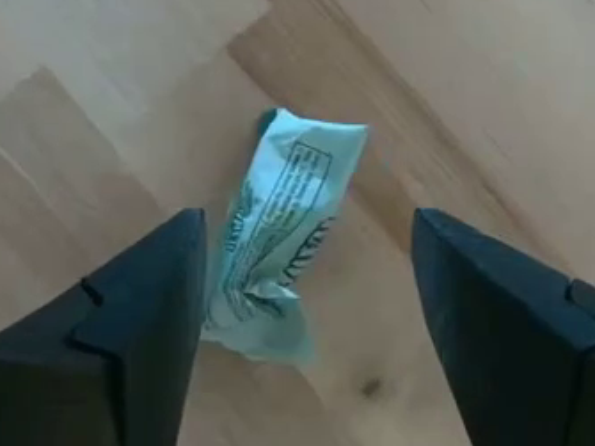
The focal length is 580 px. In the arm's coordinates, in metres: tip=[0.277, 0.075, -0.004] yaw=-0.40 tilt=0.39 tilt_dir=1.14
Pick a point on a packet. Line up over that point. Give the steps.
Packet: pixel (304, 160)
Spot straight below the gripper: (324, 242)
Gap right in the image ≈ -0.004 m
Gap up in the image ≈ 0.016 m
Image right, in the arm's axes = (cos(yaw), sin(yaw)) = (cos(-0.40), sin(-0.40)) = (0.921, -0.389)
Image up, in the arm's axes = (-sin(yaw), cos(yaw)) = (0.389, 0.921)
Move = gap right * image right + gap up * image up = -0.004 * (0.921, -0.389) + 0.016 * (0.389, 0.921) = (0.003, 0.016) m
Target = tip + move = (0.277, 0.075) + (0.003, 0.016) = (0.280, 0.091) m
Distance to move = sqrt(0.003^2 + 0.016^2) = 0.016 m
Lined up to begin with (within 0.02 m)? 0.016 < 0.02, so yes
